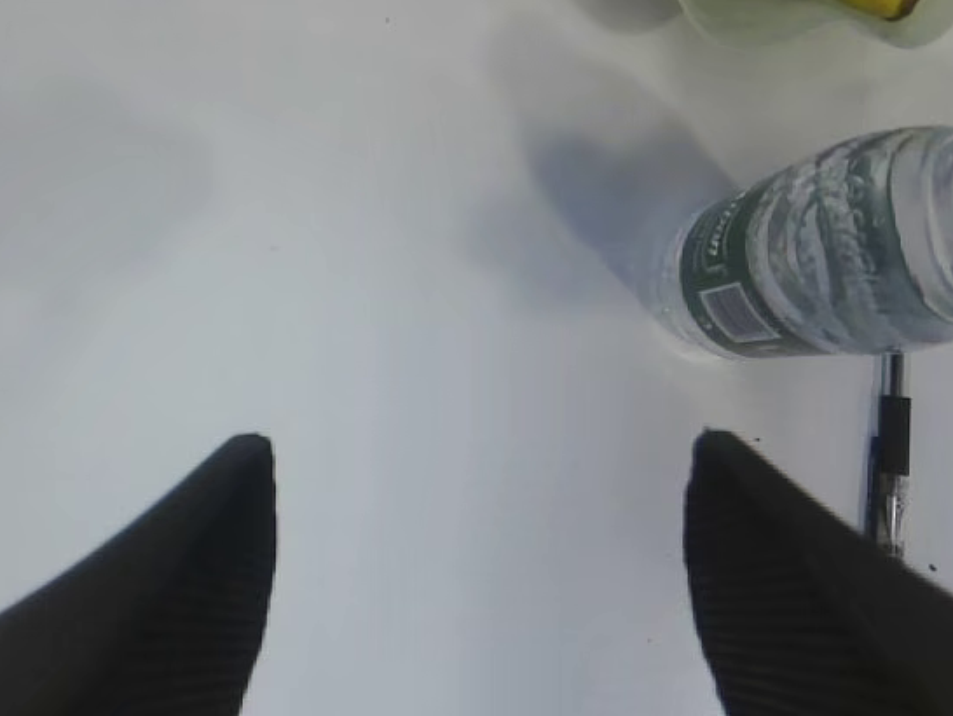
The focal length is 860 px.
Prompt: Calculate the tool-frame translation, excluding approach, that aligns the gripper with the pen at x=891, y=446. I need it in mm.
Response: Shift 159 mm right and 109 mm down.

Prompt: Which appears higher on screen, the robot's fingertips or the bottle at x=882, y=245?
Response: The bottle at x=882, y=245 is higher in the photo.

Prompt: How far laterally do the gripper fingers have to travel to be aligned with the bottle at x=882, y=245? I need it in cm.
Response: About 9.7 cm right.

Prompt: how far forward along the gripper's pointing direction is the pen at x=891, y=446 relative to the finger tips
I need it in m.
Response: Something like 0.185 m.

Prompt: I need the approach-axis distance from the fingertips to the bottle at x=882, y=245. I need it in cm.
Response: About 9.6 cm along the axis.

